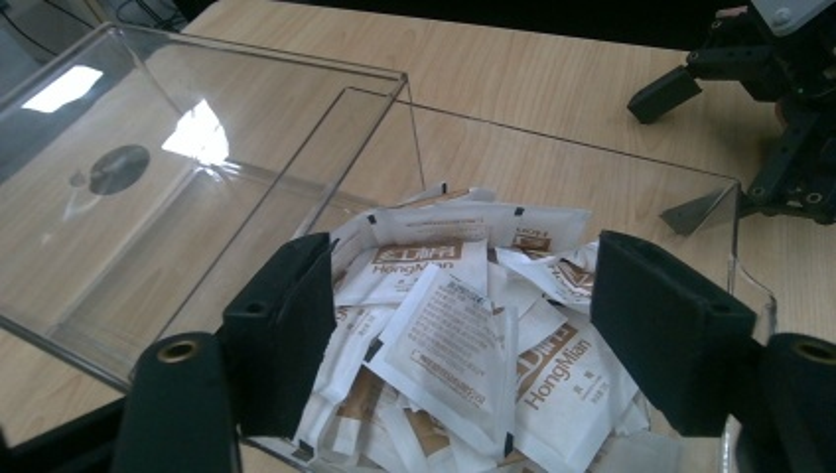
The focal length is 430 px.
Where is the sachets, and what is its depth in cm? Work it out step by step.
Location: (448, 330)
Opposite edges: (428, 411), (496, 312)
Apparent span = sqrt((496 - 428)^2 + (411 - 312)^2) = 120 px
Physical span: about 4.3 cm
Distance = focal length * physical span / apparent span = 430 * 4.3 / 120 = 15.4 cm
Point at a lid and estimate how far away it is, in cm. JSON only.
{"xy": [148, 186], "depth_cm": 29.4}
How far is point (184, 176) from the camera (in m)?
0.316
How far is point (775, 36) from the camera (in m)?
0.180
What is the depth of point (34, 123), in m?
0.212
